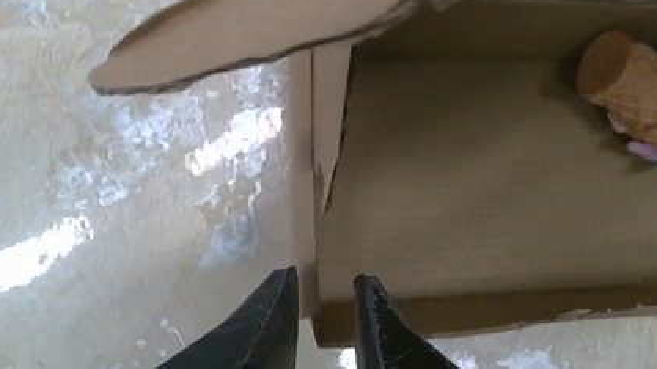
As seen in the frame, on which horizontal side of the small toy ice-cream cone are the fingertips?
left
Starting from the small toy ice-cream cone, which way in the image do you go to reach the box at (x=459, y=175): up or down?
down
So, are my fingers currently right of the box at (x=459, y=175)? True or false?
false
Would the gripper's fingertips stop short of the small toy ice-cream cone on a forward move of 4 cm? True or false?
true
